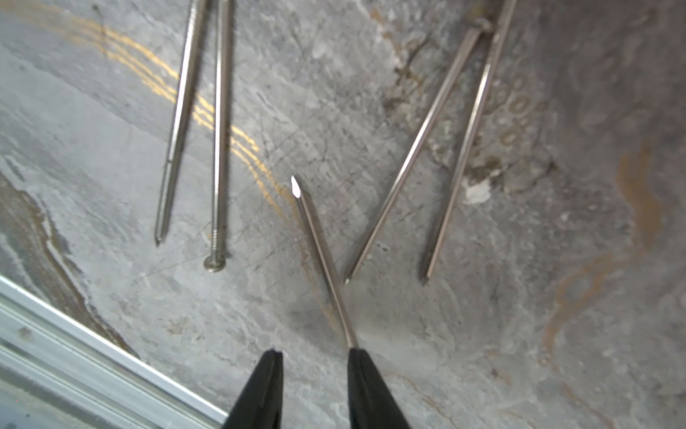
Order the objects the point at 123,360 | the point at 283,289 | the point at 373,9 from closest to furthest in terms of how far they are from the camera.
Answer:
the point at 373,9, the point at 283,289, the point at 123,360

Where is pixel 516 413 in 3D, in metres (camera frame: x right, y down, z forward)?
(0.069, 0.074, 0.126)

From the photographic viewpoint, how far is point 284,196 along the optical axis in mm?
84

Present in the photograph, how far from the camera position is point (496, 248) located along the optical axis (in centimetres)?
9.0

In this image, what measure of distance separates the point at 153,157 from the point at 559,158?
0.359 ft

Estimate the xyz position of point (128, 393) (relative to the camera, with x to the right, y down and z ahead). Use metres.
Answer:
(-0.103, 0.080, 0.136)

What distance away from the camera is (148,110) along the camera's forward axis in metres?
0.074

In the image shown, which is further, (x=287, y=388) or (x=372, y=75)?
(x=287, y=388)

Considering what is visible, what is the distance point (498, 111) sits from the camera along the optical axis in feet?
0.236

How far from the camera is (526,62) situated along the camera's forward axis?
6.7 cm

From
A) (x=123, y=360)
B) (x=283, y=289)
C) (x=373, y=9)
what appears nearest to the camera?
(x=373, y=9)

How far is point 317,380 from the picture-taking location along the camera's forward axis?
123 millimetres

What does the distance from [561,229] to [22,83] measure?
0.503 feet

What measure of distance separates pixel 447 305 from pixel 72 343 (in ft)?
0.517

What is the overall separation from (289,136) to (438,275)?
6.1 cm

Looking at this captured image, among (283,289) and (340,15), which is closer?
(340,15)

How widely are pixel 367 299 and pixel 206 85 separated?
7.8cm

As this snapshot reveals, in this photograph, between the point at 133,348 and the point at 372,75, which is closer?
the point at 372,75

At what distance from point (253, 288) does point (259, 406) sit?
0.129 ft

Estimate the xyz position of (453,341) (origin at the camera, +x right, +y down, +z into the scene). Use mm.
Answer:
(39, 42, 109)

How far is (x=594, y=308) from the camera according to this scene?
9.9 centimetres

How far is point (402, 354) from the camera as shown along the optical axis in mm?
113

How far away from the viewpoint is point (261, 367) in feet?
0.271
